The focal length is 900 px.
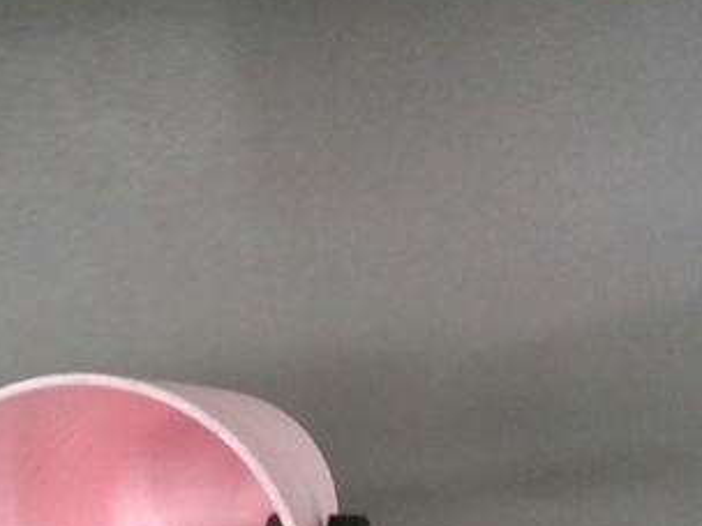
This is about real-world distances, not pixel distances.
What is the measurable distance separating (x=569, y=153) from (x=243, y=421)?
19.1cm

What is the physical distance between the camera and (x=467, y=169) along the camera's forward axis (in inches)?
12.41

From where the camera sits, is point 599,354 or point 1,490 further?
point 599,354

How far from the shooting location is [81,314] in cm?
33.8

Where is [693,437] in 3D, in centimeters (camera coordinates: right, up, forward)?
(12.2, -6.2, 31.7)

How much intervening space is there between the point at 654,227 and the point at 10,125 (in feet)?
0.777

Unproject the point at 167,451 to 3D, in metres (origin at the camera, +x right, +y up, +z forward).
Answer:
(-0.044, -0.045, 0.214)

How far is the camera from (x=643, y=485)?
32.1 cm

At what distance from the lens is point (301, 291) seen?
32.7 centimetres

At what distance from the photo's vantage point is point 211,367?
0.334m

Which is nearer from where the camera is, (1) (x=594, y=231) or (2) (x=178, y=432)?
(2) (x=178, y=432)

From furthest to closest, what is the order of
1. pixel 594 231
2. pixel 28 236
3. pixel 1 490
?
1. pixel 28 236
2. pixel 594 231
3. pixel 1 490

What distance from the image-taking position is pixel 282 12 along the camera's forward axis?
1.039 feet

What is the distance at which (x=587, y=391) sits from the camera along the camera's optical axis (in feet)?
1.048

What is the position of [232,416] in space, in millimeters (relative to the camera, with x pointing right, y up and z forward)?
(-21, -27, 158)

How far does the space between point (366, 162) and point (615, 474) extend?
0.144 m

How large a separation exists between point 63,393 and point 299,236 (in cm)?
15.4

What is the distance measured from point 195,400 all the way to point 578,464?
0.207m

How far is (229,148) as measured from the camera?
12.77 inches

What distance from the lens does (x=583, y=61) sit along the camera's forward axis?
30.7 cm

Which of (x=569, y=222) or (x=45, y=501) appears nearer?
(x=45, y=501)

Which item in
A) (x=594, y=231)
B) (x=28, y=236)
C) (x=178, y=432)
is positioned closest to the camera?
(x=178, y=432)

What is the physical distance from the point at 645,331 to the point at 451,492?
9.2cm
